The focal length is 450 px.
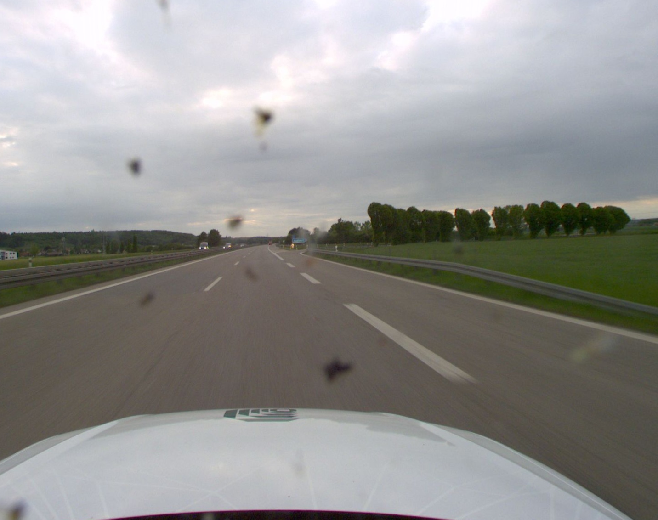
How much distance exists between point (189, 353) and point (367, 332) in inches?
119

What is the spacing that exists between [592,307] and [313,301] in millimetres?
5890

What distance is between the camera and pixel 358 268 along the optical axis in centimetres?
2631

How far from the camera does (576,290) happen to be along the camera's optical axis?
34.4 ft

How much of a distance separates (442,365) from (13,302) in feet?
36.4

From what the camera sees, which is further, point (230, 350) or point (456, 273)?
point (456, 273)

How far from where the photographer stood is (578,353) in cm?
662

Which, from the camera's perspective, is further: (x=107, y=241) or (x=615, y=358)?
(x=107, y=241)

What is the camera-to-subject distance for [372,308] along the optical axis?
34.5 feet

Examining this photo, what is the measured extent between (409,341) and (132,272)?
66.8ft

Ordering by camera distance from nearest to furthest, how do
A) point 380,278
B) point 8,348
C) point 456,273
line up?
point 8,348, point 456,273, point 380,278

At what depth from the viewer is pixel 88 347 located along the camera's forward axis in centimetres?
630

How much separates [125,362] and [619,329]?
25.7ft

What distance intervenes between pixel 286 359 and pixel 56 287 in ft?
40.5

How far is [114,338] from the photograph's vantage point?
6.93m

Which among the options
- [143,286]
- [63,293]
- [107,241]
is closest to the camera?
[63,293]

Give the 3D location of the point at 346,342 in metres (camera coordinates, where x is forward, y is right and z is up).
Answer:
(7.01, 0.20, -1.24)

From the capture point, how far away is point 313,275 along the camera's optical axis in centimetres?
2123

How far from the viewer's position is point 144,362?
5.52 meters

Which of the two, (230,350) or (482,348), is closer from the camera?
(230,350)

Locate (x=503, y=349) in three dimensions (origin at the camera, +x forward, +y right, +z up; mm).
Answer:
(6697, 2317, -1196)

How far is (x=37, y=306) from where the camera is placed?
34.5ft

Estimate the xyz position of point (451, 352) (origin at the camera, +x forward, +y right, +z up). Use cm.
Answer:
(647, 158, -122)
